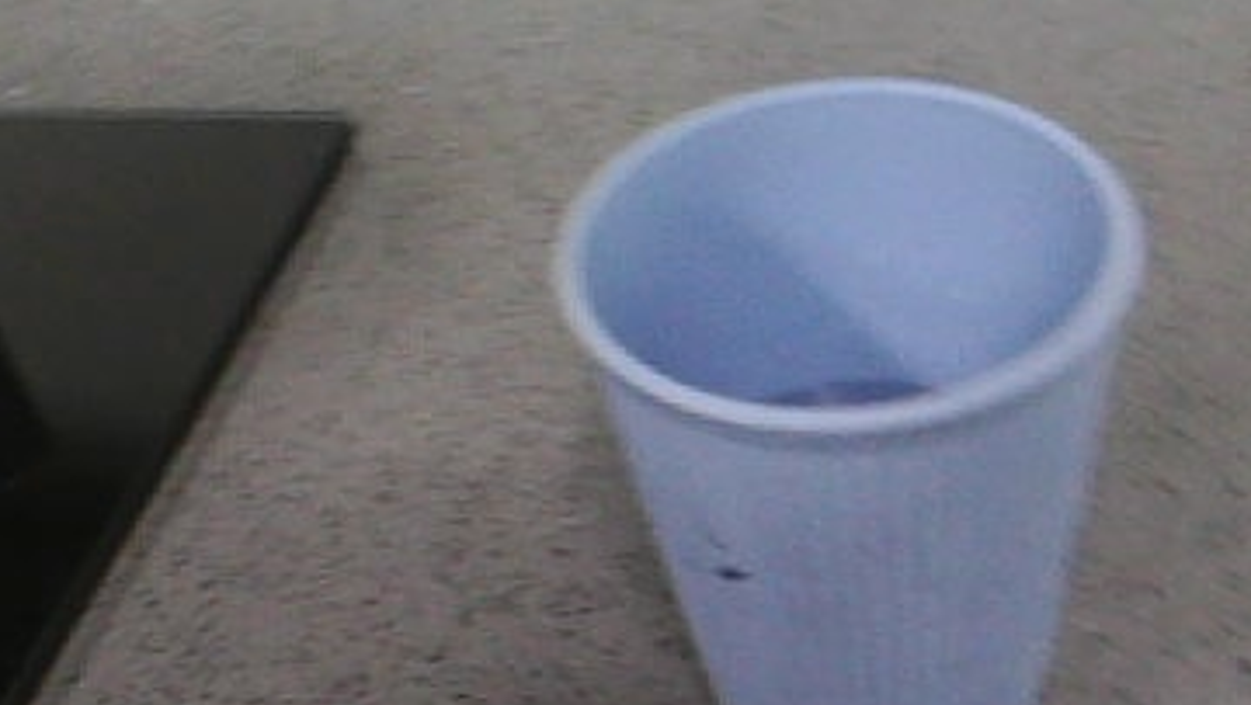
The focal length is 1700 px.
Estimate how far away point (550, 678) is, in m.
0.33
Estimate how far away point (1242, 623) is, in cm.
31.9
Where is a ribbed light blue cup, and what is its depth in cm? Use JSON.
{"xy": [849, 296], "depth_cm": 29.5}
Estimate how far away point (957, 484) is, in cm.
22.7
